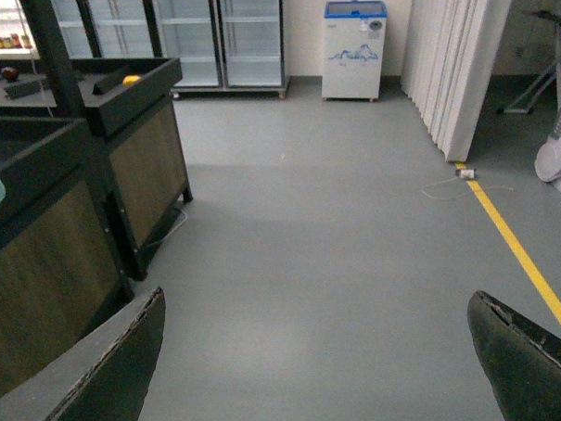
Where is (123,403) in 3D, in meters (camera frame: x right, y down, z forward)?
(-0.034, 0.042, 0.079)

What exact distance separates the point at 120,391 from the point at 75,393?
15 millimetres

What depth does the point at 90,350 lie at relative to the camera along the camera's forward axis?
2.90 inches

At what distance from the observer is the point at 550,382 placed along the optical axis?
0.233 ft

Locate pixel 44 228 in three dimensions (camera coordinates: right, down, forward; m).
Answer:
(-0.602, 0.047, 0.944)

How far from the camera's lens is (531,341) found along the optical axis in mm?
76

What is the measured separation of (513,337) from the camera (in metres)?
0.080

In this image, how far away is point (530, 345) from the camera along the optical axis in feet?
0.248

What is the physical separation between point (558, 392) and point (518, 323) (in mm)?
16

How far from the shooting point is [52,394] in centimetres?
6.2

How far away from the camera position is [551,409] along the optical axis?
0.071 meters

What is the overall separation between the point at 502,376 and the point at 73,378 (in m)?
0.091

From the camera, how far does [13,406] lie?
2.39 inches

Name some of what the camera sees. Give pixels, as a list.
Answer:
- floor (342,234)
